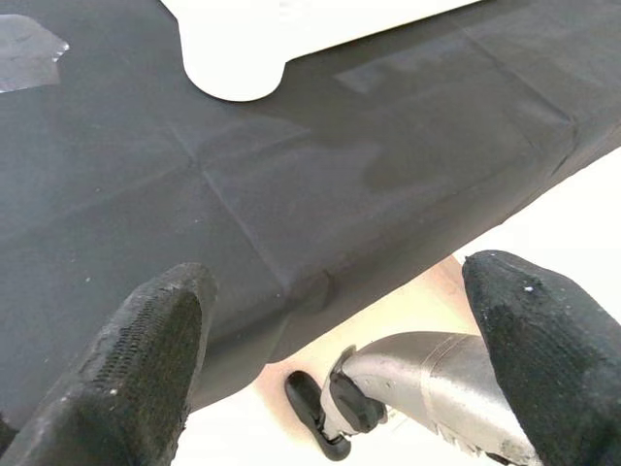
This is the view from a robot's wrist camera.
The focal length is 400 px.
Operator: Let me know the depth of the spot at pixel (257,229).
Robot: 8.8 in
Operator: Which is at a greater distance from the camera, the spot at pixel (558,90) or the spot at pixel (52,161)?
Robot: The spot at pixel (558,90)
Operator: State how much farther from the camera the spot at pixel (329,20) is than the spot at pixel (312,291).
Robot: 2.7 in
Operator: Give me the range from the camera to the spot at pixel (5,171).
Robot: 8.2 in
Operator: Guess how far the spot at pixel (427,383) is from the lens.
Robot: 15.0 in
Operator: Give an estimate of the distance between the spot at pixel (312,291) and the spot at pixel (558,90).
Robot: 11.7 in
